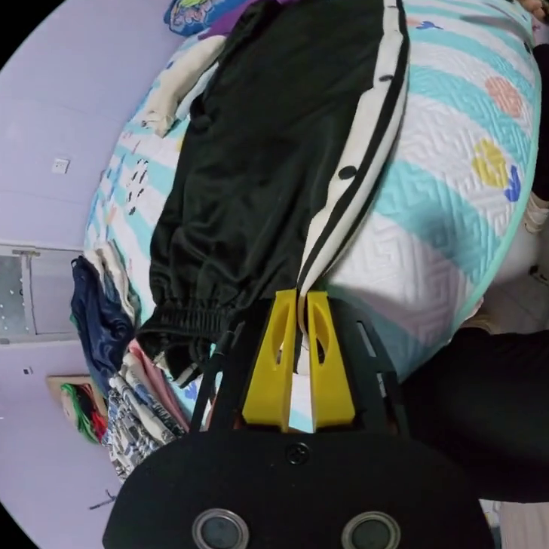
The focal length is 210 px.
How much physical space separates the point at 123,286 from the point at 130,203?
0.991 feet

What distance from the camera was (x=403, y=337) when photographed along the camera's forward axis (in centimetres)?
19.2

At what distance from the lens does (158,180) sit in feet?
1.721

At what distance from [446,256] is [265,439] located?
232 mm

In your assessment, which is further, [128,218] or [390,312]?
[128,218]

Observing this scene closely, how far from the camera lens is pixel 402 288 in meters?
0.192

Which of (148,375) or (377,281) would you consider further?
(148,375)

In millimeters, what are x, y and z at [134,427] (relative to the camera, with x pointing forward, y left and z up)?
(286, 276, -276)

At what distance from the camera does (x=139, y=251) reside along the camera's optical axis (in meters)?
0.540

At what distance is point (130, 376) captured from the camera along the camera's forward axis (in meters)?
0.358

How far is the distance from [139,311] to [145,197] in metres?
0.328

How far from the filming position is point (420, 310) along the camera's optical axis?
187 millimetres

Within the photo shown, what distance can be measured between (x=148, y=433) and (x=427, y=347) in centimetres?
46.1

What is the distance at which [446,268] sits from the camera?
0.176m

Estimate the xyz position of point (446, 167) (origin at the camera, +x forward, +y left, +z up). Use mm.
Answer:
(169, -184, 125)

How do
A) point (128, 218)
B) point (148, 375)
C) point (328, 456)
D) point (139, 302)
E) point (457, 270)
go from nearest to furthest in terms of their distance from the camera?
point (328, 456) → point (457, 270) → point (148, 375) → point (139, 302) → point (128, 218)

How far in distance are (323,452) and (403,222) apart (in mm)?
217

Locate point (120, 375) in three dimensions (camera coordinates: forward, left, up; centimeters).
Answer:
(37.2, 35.1, -21.1)

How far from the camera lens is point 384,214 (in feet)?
0.654

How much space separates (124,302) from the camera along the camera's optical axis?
0.498 metres

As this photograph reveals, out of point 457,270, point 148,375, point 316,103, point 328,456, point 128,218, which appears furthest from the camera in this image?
point 128,218

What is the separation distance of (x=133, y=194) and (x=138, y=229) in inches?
7.39

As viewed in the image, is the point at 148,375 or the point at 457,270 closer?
the point at 457,270
